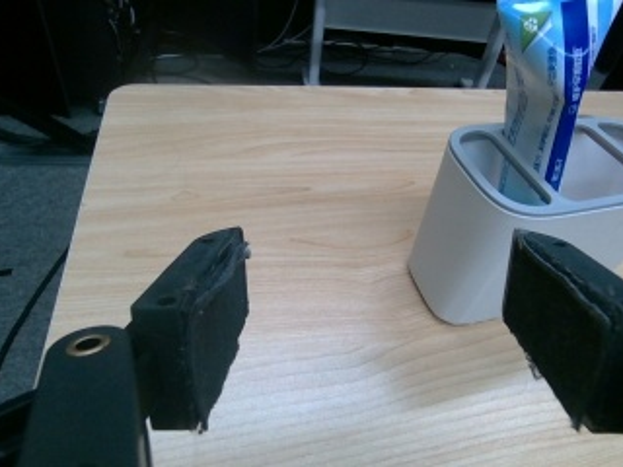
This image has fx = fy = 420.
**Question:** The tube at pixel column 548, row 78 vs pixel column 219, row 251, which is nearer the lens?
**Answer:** Pixel column 219, row 251, it seems.

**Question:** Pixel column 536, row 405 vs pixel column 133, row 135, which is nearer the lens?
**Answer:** Pixel column 536, row 405, it seems.

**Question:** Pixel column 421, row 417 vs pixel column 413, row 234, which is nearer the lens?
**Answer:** Pixel column 421, row 417, it seems.

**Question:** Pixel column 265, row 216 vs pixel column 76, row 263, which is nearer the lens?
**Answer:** Pixel column 76, row 263, it seems.

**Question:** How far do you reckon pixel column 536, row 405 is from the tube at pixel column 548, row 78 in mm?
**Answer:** My estimate is 190 mm.

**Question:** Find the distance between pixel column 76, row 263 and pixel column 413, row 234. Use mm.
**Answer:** About 246 mm, straight-line.

